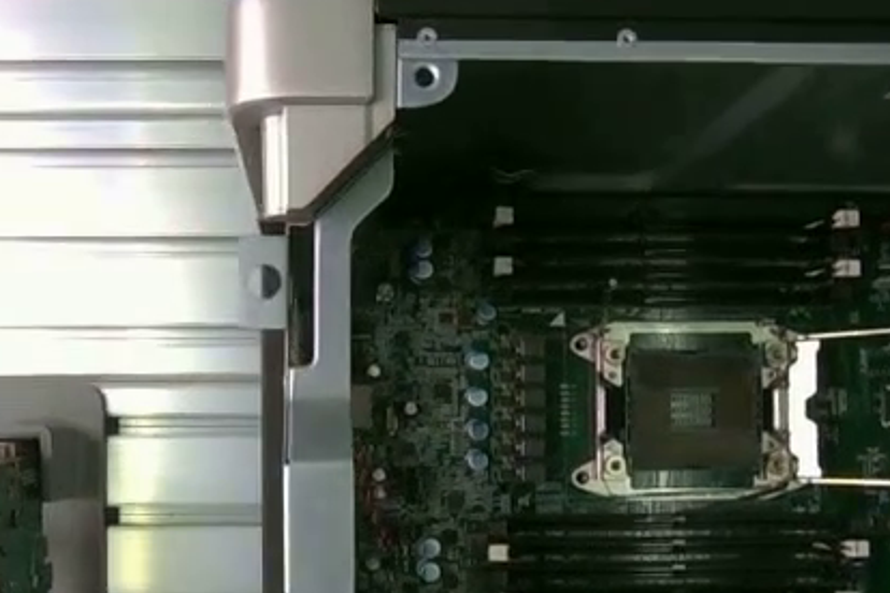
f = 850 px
Input: Does the CPU socket have a width larger than 7.1 inches? True or false?
Output: false
Input: The CPU socket — depth, in inches? Just the number.
Output: 14.0
